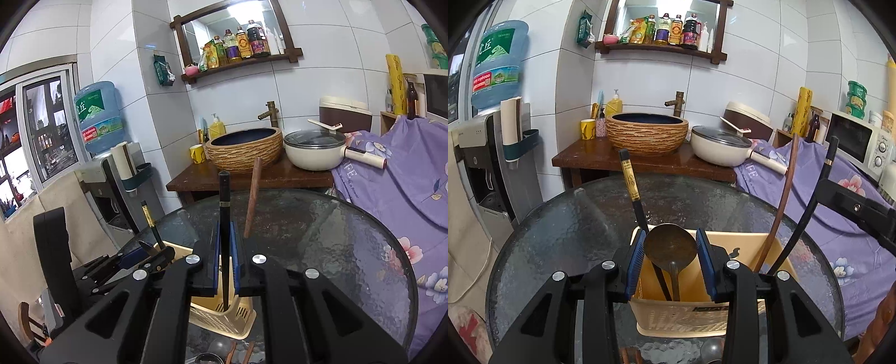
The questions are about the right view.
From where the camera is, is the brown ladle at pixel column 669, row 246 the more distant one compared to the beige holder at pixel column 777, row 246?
No.
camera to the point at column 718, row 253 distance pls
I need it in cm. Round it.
9cm.
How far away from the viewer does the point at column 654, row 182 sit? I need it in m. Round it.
0.53m.
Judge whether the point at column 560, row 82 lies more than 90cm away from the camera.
No.
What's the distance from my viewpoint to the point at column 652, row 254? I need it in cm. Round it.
That's 11cm.
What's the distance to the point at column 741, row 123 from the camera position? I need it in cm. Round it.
Roughly 79cm.
